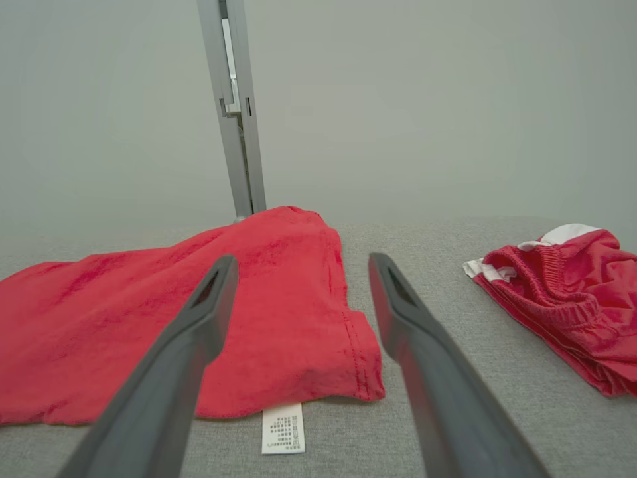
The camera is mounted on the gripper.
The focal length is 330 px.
Operator: Estimate the camera's range to the surface at (228, 212). Tell me briefly.
Robot: Approximately 0.768 meters.
Operator: Depth to the surface at (283, 301), please. Answer in a sentence.
Robot: It's roughly 0.289 meters from the lens.
Operator: Distance of the surface at (41, 203) from the lens? Answer in a sentence.
Robot: The surface at (41, 203) sits about 0.752 meters away.
Operator: Depth estimate for the surface at (29, 199), please. Tell me briefly.
Robot: Estimated at 0.746 meters.
Operator: I want to know how far the surface at (31, 272) is from the camera. Tell me briefly.
Robot: 0.314 meters or so.
Operator: Can you tell how far the surface at (263, 348) is from the camera? Tell me briefly.
Robot: Depth: 0.244 meters.
